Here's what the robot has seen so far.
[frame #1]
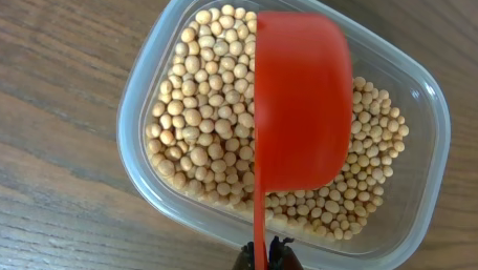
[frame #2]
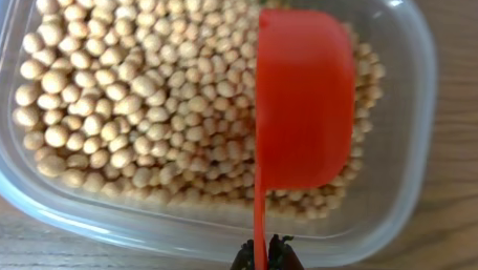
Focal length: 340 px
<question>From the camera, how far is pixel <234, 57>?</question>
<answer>14.5 centimeters, roughly.</answer>
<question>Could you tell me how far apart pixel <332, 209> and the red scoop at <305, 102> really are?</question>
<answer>Estimated: 7.8 centimeters.</answer>
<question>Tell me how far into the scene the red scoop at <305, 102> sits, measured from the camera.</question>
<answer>I'd say 9.6 centimeters.</answer>
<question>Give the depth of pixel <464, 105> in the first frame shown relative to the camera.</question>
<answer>I'd estimate 27.8 centimeters.</answer>
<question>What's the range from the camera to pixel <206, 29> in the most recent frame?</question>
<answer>It's roughly 13.8 centimeters from the lens.</answer>
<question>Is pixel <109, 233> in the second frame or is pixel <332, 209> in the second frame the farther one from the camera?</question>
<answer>Pixel <332, 209> in the second frame is more distant.</answer>
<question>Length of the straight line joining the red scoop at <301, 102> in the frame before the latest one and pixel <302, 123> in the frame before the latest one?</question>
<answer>Roughly 0.6 centimeters.</answer>
